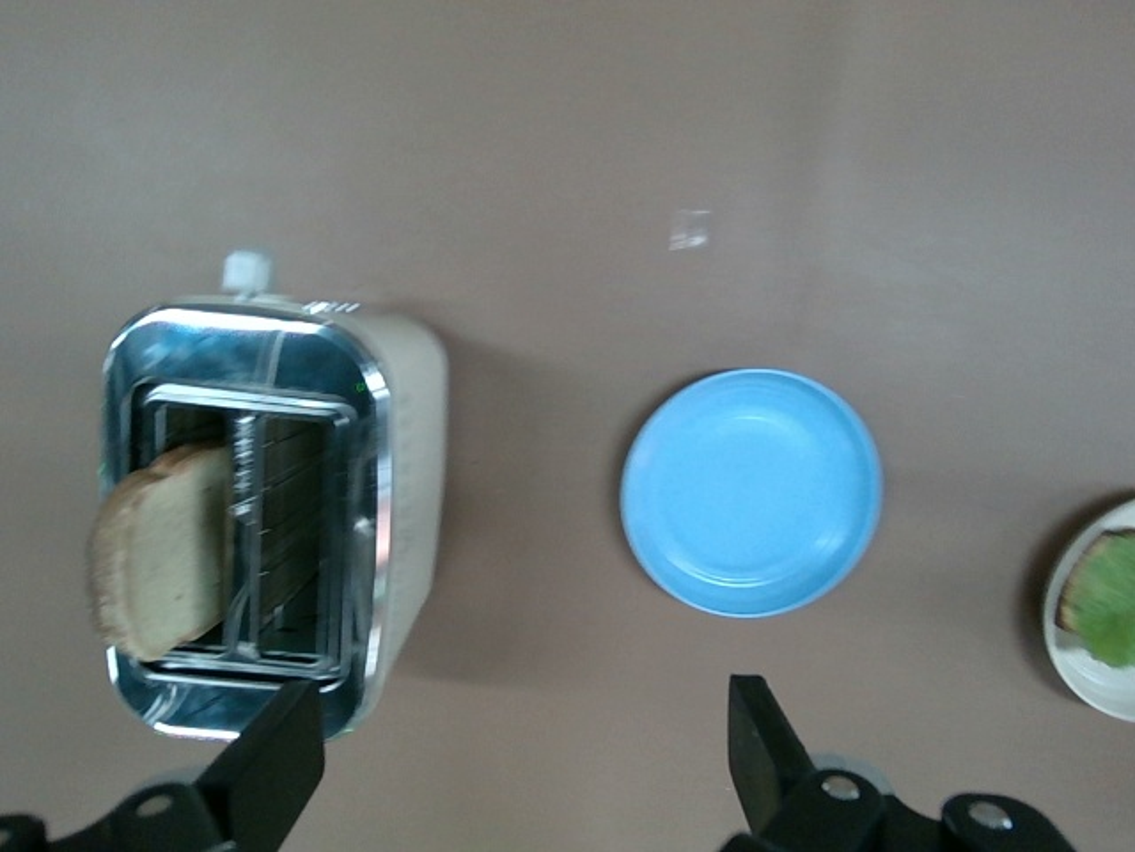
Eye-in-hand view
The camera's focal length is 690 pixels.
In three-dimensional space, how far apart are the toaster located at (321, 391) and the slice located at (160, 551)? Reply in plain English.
approx 11.2 cm
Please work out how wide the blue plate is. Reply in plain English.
Approximately 20.3 cm.
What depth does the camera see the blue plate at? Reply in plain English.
Maybe 54.4 cm.
